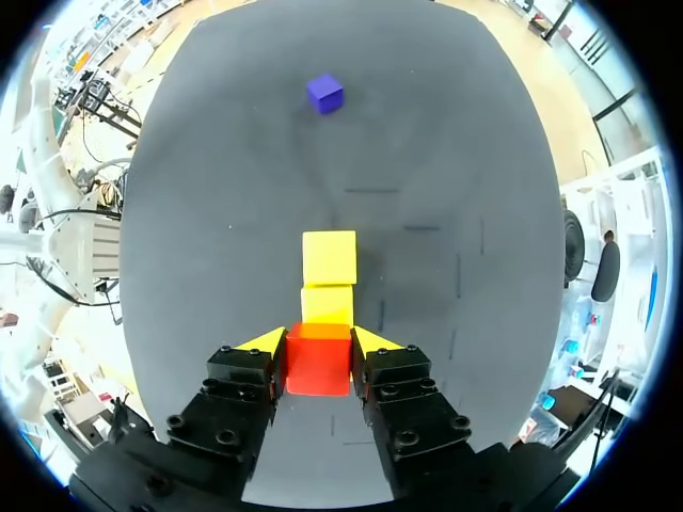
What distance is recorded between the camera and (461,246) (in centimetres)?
20.4

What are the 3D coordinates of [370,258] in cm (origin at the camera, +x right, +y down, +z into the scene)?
(4.2, 1.0, 21.2)

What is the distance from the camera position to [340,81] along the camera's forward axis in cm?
22.1

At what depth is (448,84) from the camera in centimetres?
20.9

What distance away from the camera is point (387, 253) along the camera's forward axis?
0.211 metres

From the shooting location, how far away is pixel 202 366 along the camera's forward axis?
0.223 meters

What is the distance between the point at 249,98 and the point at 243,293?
24.0 cm

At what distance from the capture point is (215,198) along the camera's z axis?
228 mm

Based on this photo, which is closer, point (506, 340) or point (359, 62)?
point (506, 340)

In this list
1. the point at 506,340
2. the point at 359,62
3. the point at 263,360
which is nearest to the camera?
the point at 263,360

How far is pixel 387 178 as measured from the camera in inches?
8.40

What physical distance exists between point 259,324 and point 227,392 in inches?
6.59

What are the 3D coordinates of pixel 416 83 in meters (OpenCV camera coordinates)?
(0.114, -0.210, 0.213)

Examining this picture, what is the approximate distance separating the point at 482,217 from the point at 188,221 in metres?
0.336

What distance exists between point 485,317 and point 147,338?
444mm

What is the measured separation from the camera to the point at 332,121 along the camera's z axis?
22.0cm

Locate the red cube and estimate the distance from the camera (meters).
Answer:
[318,358], 0.092 meters
